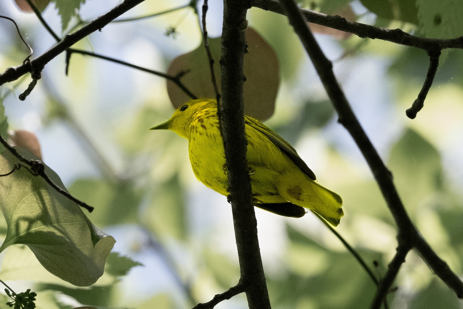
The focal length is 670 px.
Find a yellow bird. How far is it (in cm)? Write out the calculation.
Pixel: (263, 164)
Edges: (171, 116), (341, 215)
Apparent size = sqrt((341 - 171)^2 + (215 - 116)^2) = 197 px
Physical size ≈ 10.9 cm
Depth = focal length * physical size / apparent size = 670 * 10.9 / 197 = 37.1 cm
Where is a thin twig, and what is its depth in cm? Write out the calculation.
Pixel: (138, 67)
Edges: (69, 48), (196, 97)
Apparent size = sqrt((196 - 69)^2 + (97 - 48)^2) = 136 px
Physical size ≈ 7.4 cm
Depth = focal length * physical size / apparent size = 670 * 7.4 / 136 = 36.5 cm
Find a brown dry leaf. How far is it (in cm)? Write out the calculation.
Pixel: (253, 74)
Edges: (167, 73), (279, 77)
Apparent size = sqrt((279 - 167)^2 + (77 - 73)^2) = 112 px
Physical size ≈ 6.2 cm
Depth = focal length * physical size / apparent size = 670 * 6.2 / 112 = 37.1 cm
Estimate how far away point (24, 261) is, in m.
0.31
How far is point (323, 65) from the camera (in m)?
0.24
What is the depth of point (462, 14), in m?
0.31
